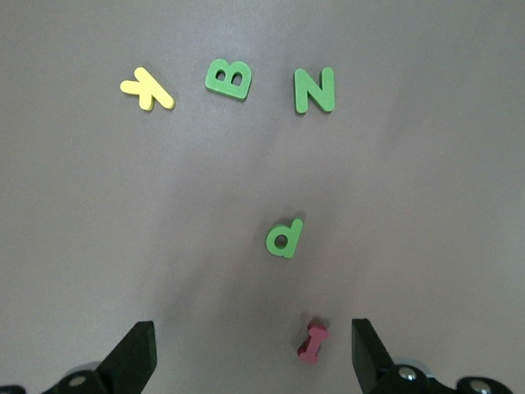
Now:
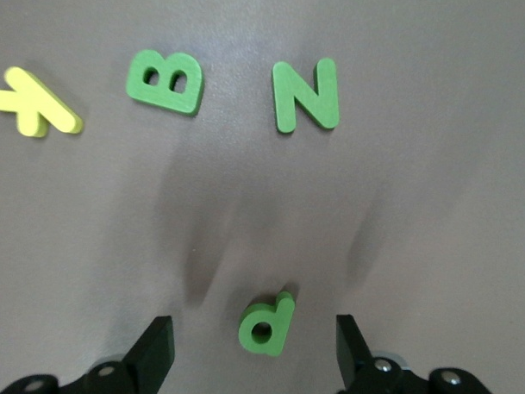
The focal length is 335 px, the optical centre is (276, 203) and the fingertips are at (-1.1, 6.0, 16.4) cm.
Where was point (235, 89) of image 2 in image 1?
[270, 84]
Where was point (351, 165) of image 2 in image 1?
[341, 136]
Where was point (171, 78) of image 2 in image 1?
[232, 76]
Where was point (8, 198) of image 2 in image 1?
[128, 148]
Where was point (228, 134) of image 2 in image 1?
[264, 113]
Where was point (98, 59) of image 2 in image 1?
[189, 61]
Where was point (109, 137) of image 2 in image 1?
[191, 112]
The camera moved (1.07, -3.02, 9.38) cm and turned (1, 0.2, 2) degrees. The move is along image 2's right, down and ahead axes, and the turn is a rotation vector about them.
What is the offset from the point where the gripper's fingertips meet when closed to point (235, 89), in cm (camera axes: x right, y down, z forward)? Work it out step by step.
Match in image 1: (270, 84)
Lens distortion: small
Without the rotation = (270, 84) rotated by (-1, -0.2, -2) degrees = (265, 91)
Parallax in x = 265 - 235 = 30 px
Pixels from centre = 265 - 276 = -11 px
Depth = (focal length · move right - pixels from centre · move ahead) / parallax = (335 · 1.07 - (-11) · 9.38) / 30 = (358.45 - (-103.18)) / 30 = 461.63 / 30 = 15.4 cm
Right of the camera = (x - centre x) · depth / focal length = (235 - 276) · 15.4 / 335 = -1.9 cm
Down from the camera = (y - centre y) · depth / focal length = (89 - 203) · 15.4 / 335 = -5.2 cm
Offset = (right, down, depth) - fingertips = (-1.9, -5.2, 15.4) - (-1.1, 6.0, 16.4) = (-0.8, -11.2, -1.0) cm
Between the fingers? no
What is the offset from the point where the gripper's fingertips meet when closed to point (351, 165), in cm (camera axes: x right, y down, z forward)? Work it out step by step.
Match in image 1: (341, 136)
Lens distortion: small
Without the rotation = (341, 136) rotated by (-1, -0.2, -2) degrees = (337, 140)
Parallax in y = 140 - 165 = -25 px
Pixels from centre = 140 - 203 = -63 px
Depth = (focal length · move down - pixels from centre · move ahead) / parallax = (335 · (-3.02) - (-63) · 9.38) / (-25) = (-1011.7 - (-590.94)) / (-25) = -420.76 / (-25) = 16.8 cm
Right of the camera = (x - centre x) · depth / focal length = (351 - 276) · 16.8 / 335 = 3.8 cm
Down from the camera = (y - centre y) · depth / focal length = (165 - 203) · 16.8 / 335 = -1.9 cm
Offset = (right, down, depth) - fingertips = (3.8, -1.9, 16.8) - (-1.1, 6.0, 16.4) = (4.9, -7.9, 0.4) cm
Between the fingers? no
